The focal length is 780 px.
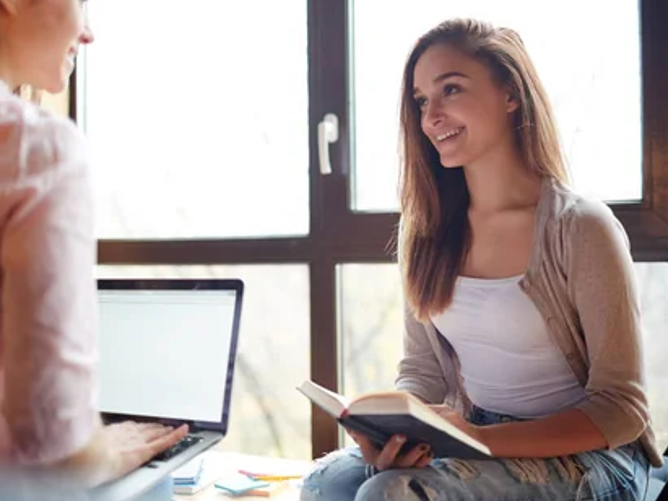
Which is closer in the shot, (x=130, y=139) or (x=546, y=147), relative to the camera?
(x=546, y=147)

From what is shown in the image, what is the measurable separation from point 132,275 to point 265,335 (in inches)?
18.4

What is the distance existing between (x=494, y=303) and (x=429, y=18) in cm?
91

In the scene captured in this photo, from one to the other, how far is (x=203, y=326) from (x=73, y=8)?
83cm

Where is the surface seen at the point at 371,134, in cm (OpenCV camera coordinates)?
(10, -31, 204)

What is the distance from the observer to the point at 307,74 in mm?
2079

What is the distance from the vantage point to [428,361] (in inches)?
60.8

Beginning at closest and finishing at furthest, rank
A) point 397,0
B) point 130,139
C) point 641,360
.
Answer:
point 641,360 < point 397,0 < point 130,139

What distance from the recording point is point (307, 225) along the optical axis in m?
2.10

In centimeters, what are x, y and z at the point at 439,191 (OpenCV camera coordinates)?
(22, -12, 159)

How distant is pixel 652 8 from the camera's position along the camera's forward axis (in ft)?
5.52

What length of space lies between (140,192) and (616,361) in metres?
1.60

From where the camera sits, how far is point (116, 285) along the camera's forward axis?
1.69m

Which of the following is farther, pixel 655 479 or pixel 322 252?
pixel 322 252

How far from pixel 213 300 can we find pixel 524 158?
68 cm

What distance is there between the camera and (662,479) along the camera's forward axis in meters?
1.45

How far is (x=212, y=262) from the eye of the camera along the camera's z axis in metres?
2.20

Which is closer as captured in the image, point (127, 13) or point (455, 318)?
point (455, 318)

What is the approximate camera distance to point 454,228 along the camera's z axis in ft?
5.09

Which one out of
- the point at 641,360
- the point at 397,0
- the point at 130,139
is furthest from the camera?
the point at 130,139

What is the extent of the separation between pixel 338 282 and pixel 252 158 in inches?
17.8

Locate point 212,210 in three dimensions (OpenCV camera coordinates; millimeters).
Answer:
(-357, -116, 2270)

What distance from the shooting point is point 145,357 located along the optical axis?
1.62 m
